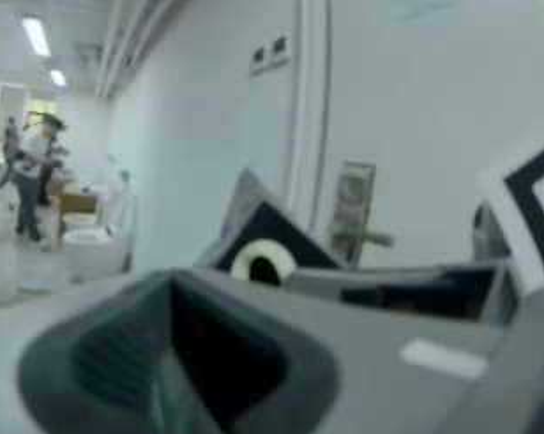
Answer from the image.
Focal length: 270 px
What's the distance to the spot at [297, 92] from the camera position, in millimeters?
Somewhere near 698 mm.
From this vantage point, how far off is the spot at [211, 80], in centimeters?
The spot at [211, 80] sits about 114.9 cm away.
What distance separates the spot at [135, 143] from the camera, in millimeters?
Somewhere near 2604 mm.
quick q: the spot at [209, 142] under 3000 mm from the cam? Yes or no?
Yes.
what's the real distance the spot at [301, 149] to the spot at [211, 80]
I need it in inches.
29.0 in
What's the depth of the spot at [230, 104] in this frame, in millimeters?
The spot at [230, 104] sits about 1018 mm away.
